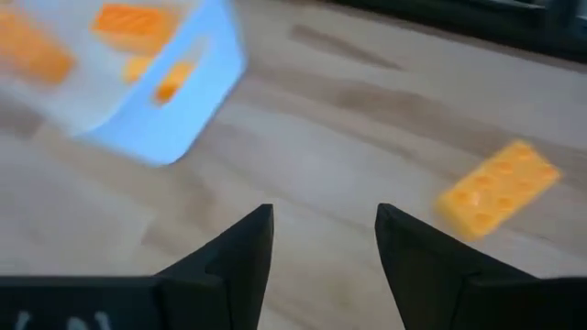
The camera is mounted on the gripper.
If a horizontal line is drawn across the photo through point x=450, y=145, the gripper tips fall below it.
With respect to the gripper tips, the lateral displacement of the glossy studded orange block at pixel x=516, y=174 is 4.7 inches right.
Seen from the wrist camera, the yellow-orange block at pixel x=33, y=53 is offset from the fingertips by 9.0 inches left.
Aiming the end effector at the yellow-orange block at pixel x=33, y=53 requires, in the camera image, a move up.
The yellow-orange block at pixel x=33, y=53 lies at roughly 9.5 inches from the camera.
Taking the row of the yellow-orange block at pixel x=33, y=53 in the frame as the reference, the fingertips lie below it.
